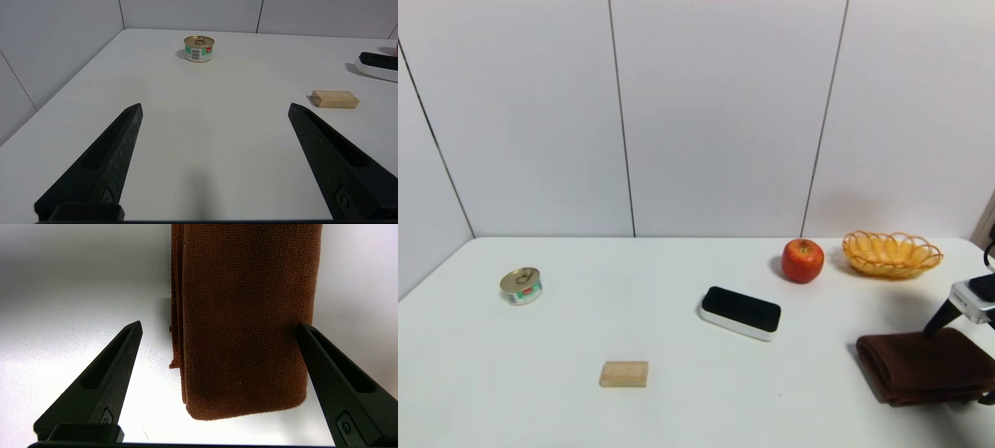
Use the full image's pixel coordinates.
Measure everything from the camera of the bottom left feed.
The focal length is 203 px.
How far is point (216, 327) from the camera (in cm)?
13.2
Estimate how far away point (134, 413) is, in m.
0.179
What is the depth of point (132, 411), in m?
0.178
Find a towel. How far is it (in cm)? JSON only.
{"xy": [245, 317], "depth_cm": 12.9}
